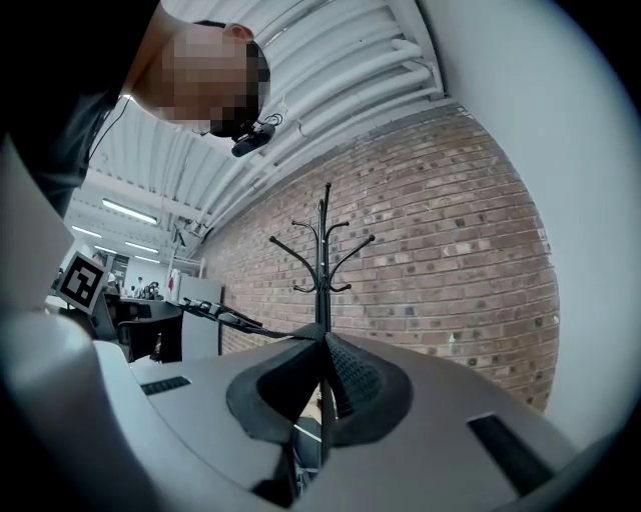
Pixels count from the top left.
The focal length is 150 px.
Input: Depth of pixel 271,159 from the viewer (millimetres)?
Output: 1181
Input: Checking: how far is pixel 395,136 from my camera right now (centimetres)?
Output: 80.7
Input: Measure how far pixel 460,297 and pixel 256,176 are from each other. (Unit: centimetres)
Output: 184.7
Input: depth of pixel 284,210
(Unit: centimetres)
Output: 127.7
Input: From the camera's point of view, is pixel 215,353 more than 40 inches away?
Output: yes
